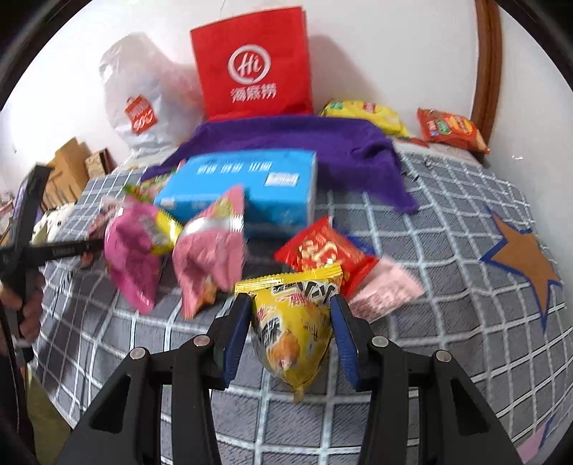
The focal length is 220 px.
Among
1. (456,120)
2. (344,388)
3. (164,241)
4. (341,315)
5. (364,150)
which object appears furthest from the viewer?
(456,120)

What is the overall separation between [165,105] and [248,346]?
1.606ft

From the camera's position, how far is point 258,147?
1.161ft

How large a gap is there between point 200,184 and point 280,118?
27.6 cm

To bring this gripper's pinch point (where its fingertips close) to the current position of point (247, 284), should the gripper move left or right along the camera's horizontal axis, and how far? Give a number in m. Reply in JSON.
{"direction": "left", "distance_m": 0.026}

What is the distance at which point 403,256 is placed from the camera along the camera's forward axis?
0.613ft

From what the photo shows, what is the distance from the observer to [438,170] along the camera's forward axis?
282 mm

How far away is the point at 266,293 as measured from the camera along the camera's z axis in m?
0.10

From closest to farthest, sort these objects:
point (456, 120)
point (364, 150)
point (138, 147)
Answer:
1. point (364, 150)
2. point (456, 120)
3. point (138, 147)

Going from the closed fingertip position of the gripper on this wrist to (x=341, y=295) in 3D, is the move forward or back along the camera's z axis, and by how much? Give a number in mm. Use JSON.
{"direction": "back", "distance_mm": 23}

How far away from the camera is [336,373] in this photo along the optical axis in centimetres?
12.5

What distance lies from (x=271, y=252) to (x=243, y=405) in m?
0.13

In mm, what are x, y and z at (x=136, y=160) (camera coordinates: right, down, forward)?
(-396, -212, 433)

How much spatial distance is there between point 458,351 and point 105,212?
446 mm

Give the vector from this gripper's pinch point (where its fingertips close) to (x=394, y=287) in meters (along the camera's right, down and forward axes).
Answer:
(0.072, -0.006, 0.013)

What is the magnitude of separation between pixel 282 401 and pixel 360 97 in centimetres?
59.0

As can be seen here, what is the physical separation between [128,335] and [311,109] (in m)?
0.47

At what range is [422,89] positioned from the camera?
1.255 ft

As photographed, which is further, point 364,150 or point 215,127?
point 215,127

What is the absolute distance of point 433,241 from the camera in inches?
7.52

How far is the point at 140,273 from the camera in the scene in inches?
6.31

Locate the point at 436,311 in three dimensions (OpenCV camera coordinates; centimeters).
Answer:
(11.7, 5.5, 14.4)

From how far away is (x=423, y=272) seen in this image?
0.568 ft

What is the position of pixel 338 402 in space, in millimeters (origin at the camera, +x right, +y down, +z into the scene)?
(31, 103, 113)

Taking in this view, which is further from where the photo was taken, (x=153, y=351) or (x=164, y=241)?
(x=164, y=241)

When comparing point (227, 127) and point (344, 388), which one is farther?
point (227, 127)

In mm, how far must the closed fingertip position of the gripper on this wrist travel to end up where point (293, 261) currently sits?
34
